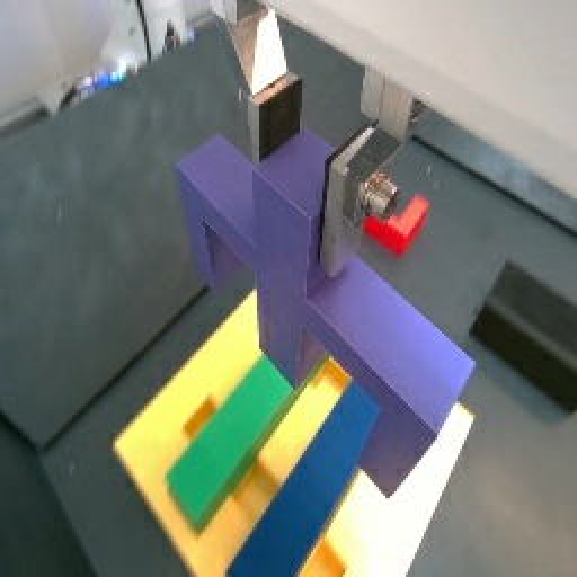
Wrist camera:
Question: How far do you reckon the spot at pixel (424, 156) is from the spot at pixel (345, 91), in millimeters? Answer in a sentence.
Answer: The spot at pixel (424, 156) and the spot at pixel (345, 91) are 160mm apart.

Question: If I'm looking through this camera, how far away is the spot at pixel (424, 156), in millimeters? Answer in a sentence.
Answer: The spot at pixel (424, 156) sits 606mm from the camera.

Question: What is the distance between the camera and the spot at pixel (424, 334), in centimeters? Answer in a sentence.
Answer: In camera coordinates, the spot at pixel (424, 334) has a depth of 14.8cm.

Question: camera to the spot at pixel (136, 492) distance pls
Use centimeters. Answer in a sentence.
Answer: In this image, the depth of the spot at pixel (136, 492) is roughly 33.8cm.

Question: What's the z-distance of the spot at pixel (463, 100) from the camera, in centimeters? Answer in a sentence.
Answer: The camera sees the spot at pixel (463, 100) at a depth of 6.3cm.

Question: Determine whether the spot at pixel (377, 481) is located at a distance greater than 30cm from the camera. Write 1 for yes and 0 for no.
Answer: 0

